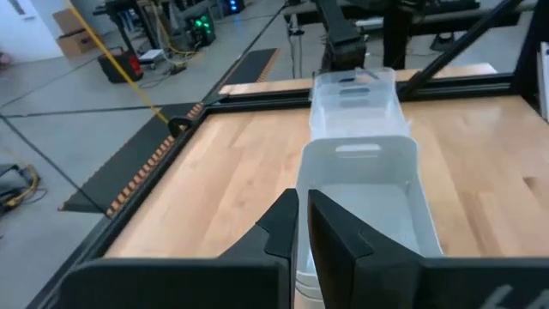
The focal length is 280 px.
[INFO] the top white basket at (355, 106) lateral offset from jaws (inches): right: 5.2
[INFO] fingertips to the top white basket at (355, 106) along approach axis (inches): 16.2
